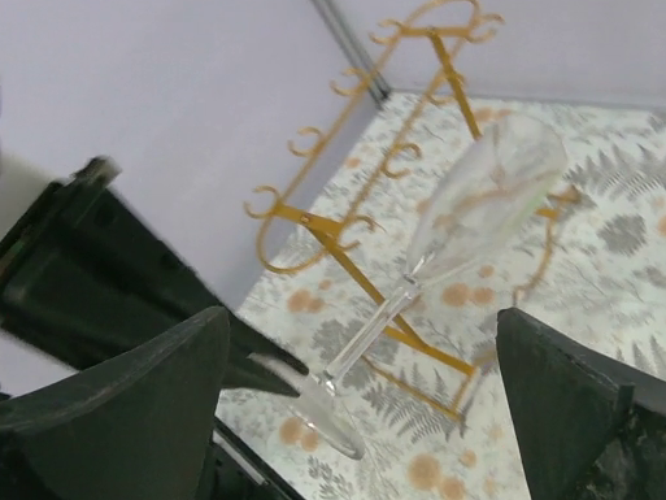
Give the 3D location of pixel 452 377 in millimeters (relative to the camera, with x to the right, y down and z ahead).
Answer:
(154, 163, 642)

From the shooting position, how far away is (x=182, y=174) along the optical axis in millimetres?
870

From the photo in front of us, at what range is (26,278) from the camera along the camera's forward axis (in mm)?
191

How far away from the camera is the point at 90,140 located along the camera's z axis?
2.513ft

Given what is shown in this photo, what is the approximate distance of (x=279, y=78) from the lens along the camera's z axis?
3.094ft

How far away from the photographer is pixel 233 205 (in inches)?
37.36

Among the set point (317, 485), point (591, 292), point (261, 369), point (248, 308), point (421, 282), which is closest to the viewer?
point (261, 369)

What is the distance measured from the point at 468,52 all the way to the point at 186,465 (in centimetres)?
87.0

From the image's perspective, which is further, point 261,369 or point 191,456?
point 261,369

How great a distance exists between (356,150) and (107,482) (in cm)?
96.4

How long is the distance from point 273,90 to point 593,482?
0.93m

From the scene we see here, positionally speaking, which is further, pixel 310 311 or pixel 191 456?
pixel 310 311

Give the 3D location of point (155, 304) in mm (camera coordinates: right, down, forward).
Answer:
(-76, 24, 223)

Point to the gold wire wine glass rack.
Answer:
(360, 172)

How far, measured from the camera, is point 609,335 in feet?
1.85

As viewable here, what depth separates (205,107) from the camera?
86.7 cm

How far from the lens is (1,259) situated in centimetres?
20.1

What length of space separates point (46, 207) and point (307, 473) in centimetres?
57.1
